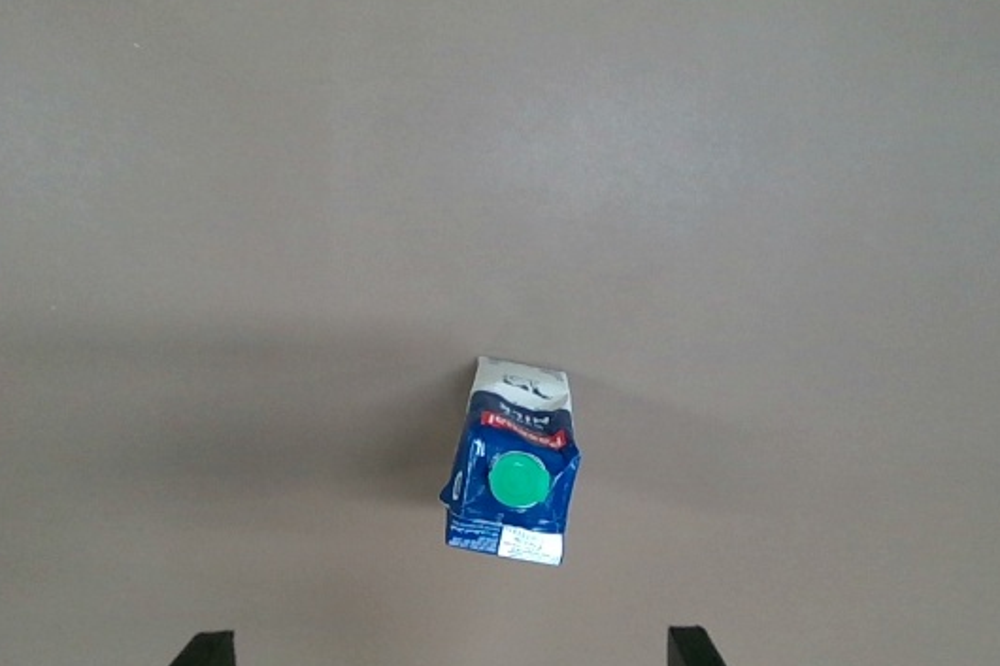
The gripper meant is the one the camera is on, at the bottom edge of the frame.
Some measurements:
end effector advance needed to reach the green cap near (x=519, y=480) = 25.5 centimetres
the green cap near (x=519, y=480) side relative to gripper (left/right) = right
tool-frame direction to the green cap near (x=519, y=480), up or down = down
